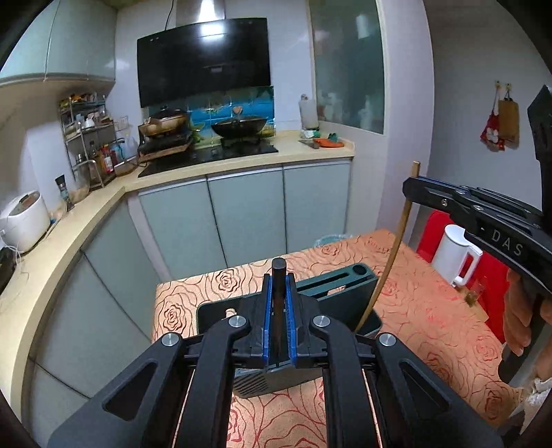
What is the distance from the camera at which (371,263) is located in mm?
474

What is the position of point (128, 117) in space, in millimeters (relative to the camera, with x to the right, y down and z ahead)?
(-1023, -774, 1065)

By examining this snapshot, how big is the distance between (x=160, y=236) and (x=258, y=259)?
58.7 centimetres

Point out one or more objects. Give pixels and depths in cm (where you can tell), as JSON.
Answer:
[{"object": "rose-patterned table", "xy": [431, 310], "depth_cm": 33.2}, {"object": "white kettle", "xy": [455, 255], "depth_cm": 55.3}, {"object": "dark chopstick", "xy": [278, 276], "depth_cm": 10.6}, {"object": "spice rack", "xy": [90, 138]}, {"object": "dark green utensil holder", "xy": [345, 286], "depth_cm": 23.2}]

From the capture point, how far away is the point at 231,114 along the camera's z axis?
1271mm

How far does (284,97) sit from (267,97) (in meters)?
0.125

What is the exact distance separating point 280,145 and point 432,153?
1.704 m

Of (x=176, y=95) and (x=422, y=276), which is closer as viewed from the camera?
(x=422, y=276)

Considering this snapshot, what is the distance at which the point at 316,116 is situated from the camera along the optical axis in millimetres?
1311

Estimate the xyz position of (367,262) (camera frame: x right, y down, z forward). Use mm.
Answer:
(223, 81, 477)

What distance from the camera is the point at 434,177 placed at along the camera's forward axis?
1.728m

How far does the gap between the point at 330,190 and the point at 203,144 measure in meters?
0.891

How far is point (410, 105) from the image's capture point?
0.659 m

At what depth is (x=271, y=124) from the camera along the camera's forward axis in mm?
1369

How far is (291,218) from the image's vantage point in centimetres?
115.6

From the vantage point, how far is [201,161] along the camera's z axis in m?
0.971

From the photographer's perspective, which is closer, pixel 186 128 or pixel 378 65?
pixel 378 65

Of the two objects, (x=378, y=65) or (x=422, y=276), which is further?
(x=378, y=65)
